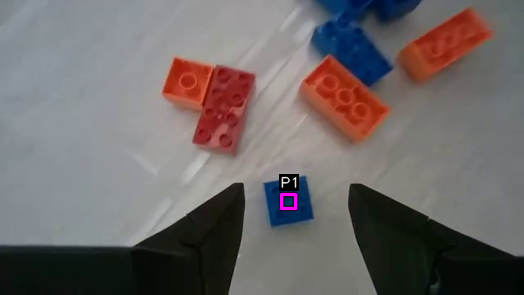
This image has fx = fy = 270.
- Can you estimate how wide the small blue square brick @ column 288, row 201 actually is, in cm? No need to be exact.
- 3 cm
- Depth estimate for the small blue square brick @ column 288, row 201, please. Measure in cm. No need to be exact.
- 19 cm
